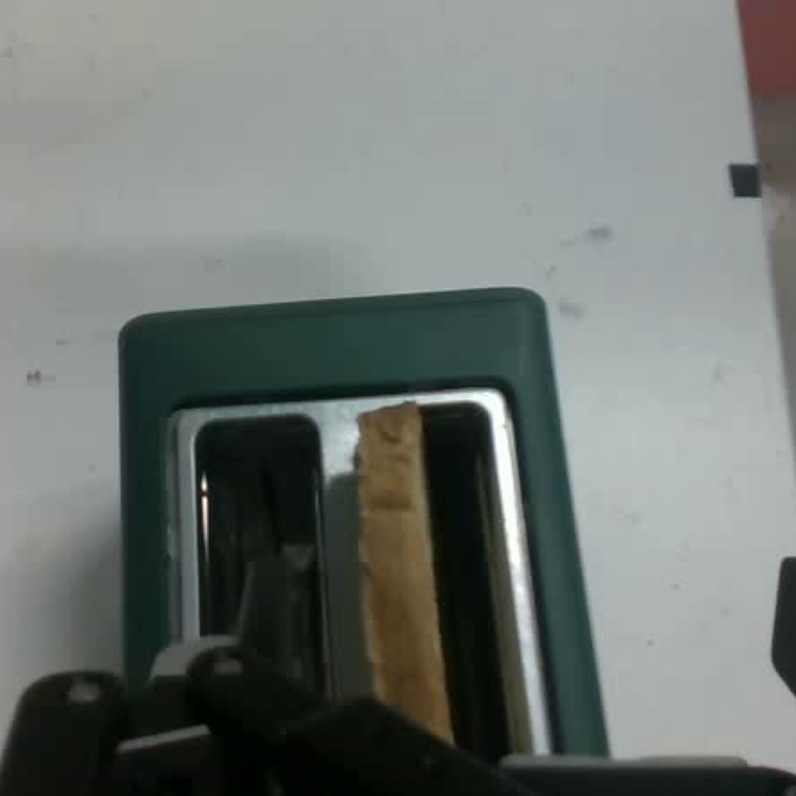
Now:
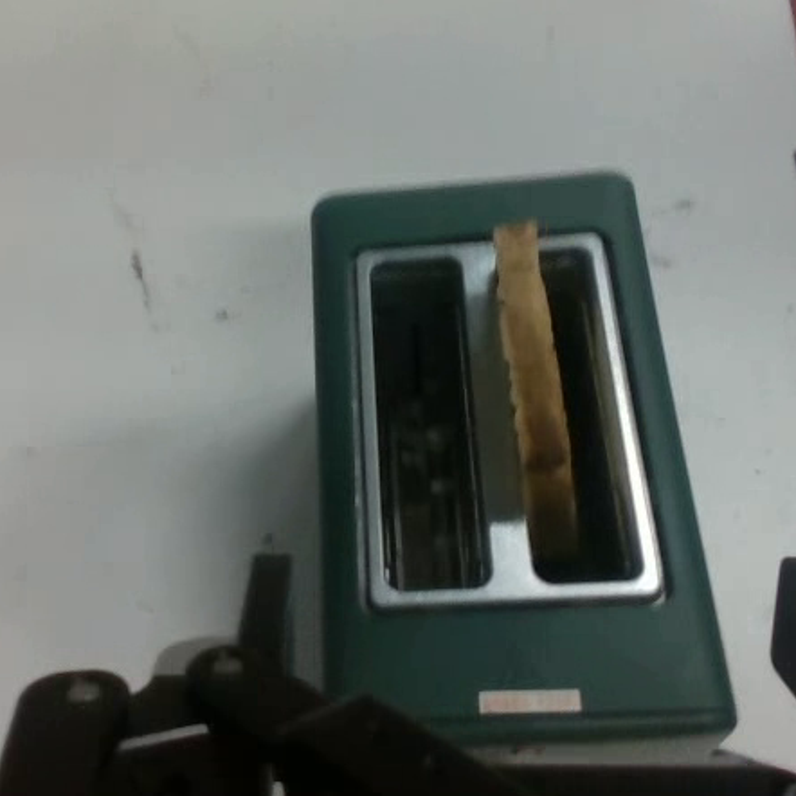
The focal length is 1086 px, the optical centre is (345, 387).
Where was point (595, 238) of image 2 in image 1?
[493, 392]
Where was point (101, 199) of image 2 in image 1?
out of view
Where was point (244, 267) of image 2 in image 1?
[61, 310]
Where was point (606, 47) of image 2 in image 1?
[507, 20]
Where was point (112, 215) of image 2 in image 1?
out of view
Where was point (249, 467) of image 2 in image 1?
[68, 583]
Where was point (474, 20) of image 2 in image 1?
out of view
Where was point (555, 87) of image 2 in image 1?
[447, 72]
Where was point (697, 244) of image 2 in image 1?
[612, 283]
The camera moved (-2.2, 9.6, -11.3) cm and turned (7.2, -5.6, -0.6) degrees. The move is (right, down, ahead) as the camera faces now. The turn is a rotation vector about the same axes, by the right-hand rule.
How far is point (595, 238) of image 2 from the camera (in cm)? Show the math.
In image 1: (493, 392)
Lens distortion: small
With the camera's turn undone = (493, 392) rotated by (-7.2, 5.6, 0.6) degrees = (604, 533)
Disparity in y = 533 - 238 = 295 px
Pixels from centre = 533 - 387 = 146 px
Depth = (focal length * move down - pixels from centre * move ahead) / disparity = (1086 * 9.6 - 146 * (-11.3)) / 295 = (10425.6 - (-1649.8)) / 295 = 12075.4 / 295 = 40.9 cm
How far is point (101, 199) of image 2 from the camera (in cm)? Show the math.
In image 1: out of view, so can't triangulate
Depth ~ 65.3 cm
